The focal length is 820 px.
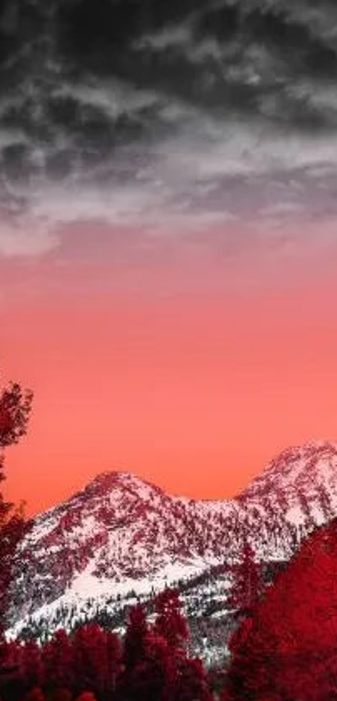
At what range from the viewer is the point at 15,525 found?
95.7 feet

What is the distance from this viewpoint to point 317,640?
35205 mm

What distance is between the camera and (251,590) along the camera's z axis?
2936 inches

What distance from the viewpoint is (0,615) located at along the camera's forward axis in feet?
96.4

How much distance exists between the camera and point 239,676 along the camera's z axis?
7162 centimetres

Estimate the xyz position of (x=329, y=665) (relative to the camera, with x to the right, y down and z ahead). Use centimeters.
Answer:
(712, 1397, 3470)

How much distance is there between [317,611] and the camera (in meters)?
35.9

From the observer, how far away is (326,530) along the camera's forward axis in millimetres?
41849

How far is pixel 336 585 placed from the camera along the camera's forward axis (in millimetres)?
35707

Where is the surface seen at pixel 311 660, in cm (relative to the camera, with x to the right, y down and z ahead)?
(660, 1439, 3637)

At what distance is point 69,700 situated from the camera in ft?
239
